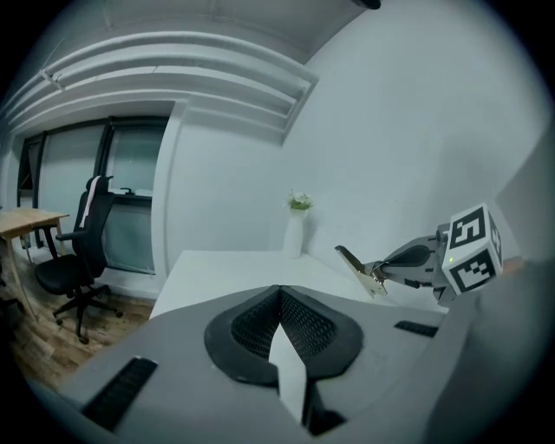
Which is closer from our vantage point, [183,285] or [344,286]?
[183,285]

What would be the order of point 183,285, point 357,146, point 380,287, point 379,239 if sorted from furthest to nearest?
1. point 357,146
2. point 379,239
3. point 183,285
4. point 380,287

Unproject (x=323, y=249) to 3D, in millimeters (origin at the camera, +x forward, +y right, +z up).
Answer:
(619, 216, -139)

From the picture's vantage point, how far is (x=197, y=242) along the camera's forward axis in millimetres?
1014

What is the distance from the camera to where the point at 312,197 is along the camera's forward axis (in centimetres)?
72.6

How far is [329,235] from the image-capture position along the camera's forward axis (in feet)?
1.941

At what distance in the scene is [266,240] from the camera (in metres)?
1.286

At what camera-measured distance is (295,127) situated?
37.85 inches

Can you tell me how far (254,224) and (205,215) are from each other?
0.442 meters

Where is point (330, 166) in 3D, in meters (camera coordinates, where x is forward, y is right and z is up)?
(0.609, 0.261, 0.280)

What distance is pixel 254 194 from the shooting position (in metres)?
1.154

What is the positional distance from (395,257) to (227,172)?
1.162m

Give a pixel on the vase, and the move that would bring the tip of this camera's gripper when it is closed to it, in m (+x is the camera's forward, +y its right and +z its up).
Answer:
[295, 231], offset (0.494, 0.067, 0.003)

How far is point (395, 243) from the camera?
0.328 metres

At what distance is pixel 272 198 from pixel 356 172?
84.6cm

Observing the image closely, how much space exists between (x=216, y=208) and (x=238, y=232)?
29.2 cm

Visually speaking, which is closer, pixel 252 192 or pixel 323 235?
pixel 323 235

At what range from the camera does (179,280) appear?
11.87 inches
